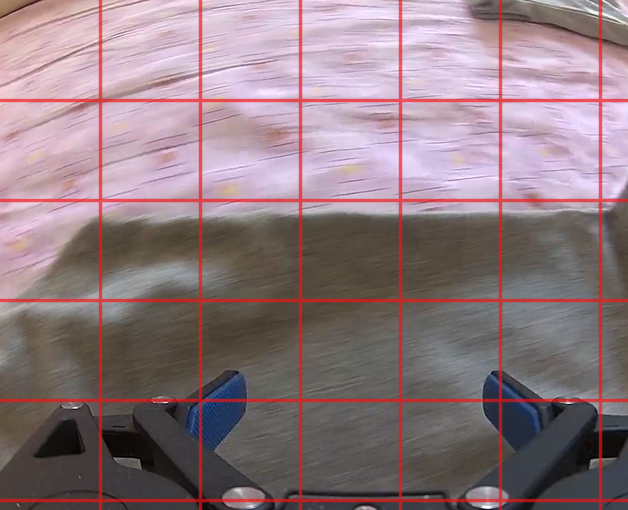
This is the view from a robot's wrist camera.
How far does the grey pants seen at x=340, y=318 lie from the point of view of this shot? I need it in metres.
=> Maybe 0.229 metres.
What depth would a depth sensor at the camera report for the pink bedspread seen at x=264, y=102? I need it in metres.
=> The depth is 0.314 metres.
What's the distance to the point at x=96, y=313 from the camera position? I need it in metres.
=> I'd say 0.205 metres.
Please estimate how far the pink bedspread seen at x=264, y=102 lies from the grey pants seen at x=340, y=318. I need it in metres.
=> Around 0.187 metres.
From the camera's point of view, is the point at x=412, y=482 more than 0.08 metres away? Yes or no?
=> Yes.
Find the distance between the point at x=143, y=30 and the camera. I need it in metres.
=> The point at x=143, y=30 sits about 0.371 metres away.
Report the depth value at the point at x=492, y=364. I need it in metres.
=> About 0.218 metres.
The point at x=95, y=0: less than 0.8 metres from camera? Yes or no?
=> Yes.
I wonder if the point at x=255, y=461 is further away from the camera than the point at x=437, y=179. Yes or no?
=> No.
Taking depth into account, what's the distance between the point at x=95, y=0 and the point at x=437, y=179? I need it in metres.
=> My estimate is 0.511 metres.
